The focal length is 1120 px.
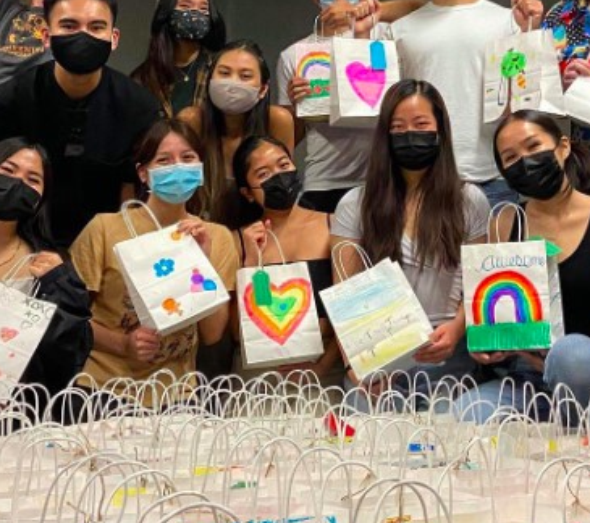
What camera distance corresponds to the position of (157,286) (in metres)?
3.35

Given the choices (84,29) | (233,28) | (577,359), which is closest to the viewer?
(577,359)

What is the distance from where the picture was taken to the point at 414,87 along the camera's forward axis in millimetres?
3664

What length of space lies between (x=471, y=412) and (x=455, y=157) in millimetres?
1069

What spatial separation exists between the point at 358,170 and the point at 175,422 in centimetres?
180

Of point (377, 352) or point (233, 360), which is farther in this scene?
point (233, 360)

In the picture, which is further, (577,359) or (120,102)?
(120,102)

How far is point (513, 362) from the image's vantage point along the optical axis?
3.48 meters

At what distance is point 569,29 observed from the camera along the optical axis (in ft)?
12.9

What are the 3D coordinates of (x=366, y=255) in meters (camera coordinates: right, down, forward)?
(0.23, -0.02, 3.62)

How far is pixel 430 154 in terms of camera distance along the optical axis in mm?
3630

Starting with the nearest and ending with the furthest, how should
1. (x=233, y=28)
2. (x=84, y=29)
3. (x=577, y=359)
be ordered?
(x=577, y=359)
(x=84, y=29)
(x=233, y=28)

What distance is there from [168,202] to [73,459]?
1585 mm

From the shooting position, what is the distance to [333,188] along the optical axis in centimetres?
418

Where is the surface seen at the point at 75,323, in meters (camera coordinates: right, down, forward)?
(-0.65, 0.18, 3.31)

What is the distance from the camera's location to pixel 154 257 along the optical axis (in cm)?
337

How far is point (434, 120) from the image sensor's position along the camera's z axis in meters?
3.63

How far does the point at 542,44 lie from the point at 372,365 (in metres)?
1.27

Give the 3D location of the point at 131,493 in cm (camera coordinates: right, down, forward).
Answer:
(-30, 43, 208)

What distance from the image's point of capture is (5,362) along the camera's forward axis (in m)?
3.05

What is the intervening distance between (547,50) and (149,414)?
182 centimetres

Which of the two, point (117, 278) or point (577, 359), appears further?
point (117, 278)

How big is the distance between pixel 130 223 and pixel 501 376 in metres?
1.26
